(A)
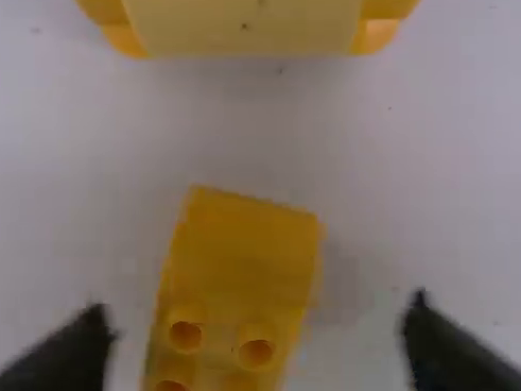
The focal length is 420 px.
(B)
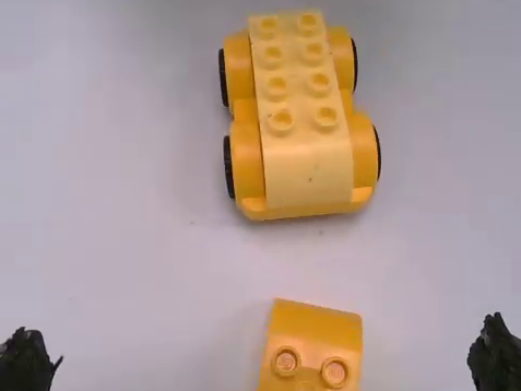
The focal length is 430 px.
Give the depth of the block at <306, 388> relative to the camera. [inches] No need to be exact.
approx. 5 in

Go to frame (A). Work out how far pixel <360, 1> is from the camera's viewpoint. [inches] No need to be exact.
approx. 2 in

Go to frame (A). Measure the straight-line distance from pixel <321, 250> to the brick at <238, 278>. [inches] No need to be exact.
approx. 1 in

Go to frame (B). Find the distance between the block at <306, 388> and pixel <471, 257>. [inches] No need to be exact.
approx. 4 in

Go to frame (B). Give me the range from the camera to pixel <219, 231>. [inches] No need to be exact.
approx. 7 in

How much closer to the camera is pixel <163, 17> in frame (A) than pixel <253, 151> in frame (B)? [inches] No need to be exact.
4 in

